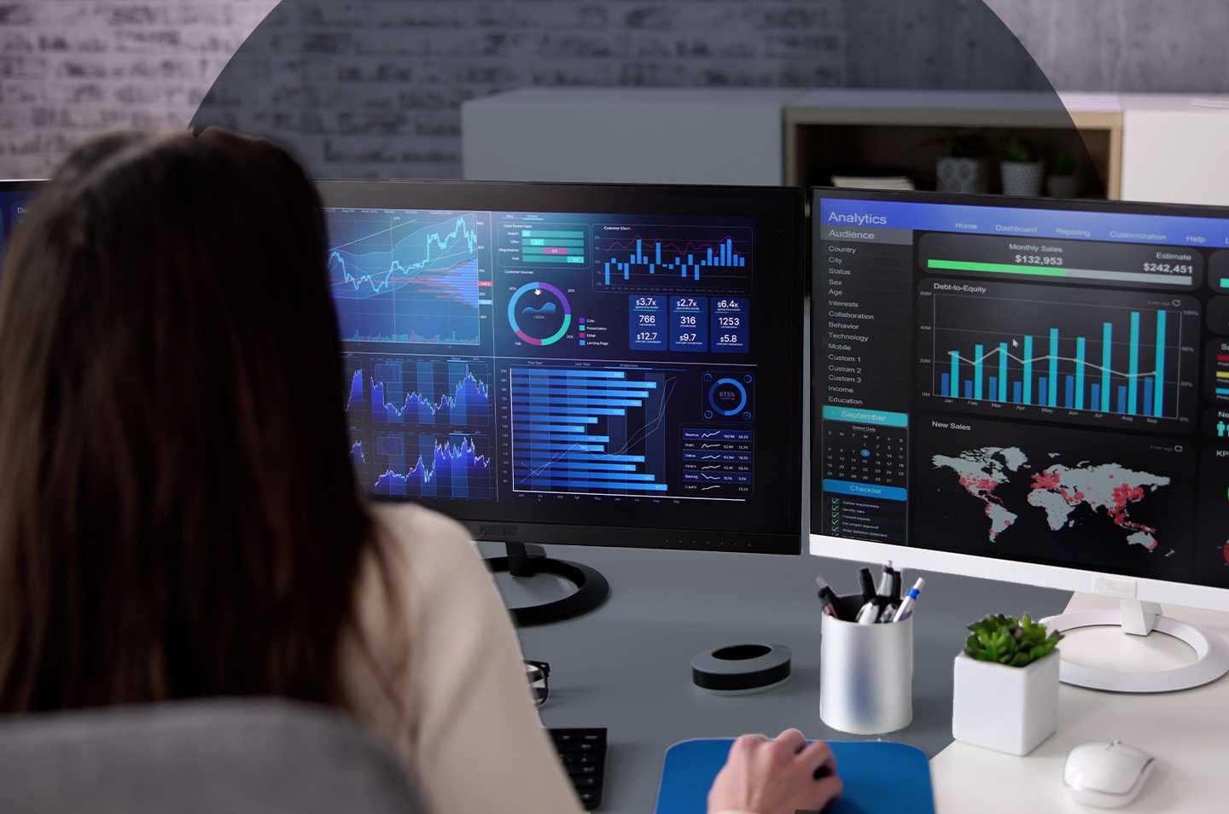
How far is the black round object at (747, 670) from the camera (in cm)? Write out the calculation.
Edges: (691, 667), (791, 667)
Real span parallel to the image plane: about 9.3 cm
Span in pixels = 791 - 691 = 100 px
Focal length: about 2990 px
Distance = focal length * real span / span in pixels = 2990 * 9.3 / 100 = 278.1 cm
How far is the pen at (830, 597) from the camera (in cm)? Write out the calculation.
Edges: (821, 578), (834, 618)
Real span parallel to the image plane: about 3.8 cm
Span in pixels = sqrt((834 - 821)^2 + (618 - 578)^2) = 42 px
Distance = focal length * real span / span in pixels = 2990 * 3.8 / 42 = 270.5 cm
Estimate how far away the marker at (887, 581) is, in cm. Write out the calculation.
Edges: (890, 561), (883, 598)
Real span parallel to the image plane: about 3.4 cm
Span in pixels = sqrt((890 - 883)^2 + (598 - 561)^2) = 38 px
Distance = focal length * real span / span in pixels = 2990 * 3.4 / 38 = 267.5 cm
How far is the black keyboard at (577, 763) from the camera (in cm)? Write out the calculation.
Edges: (587, 727), (587, 811)
Real span parallel to the image plane: about 7.4 cm
Span in pixels = 811 - 727 = 84 px
Distance = focal length * real span / span in pixels = 2990 * 7.4 / 84 = 263.4 cm
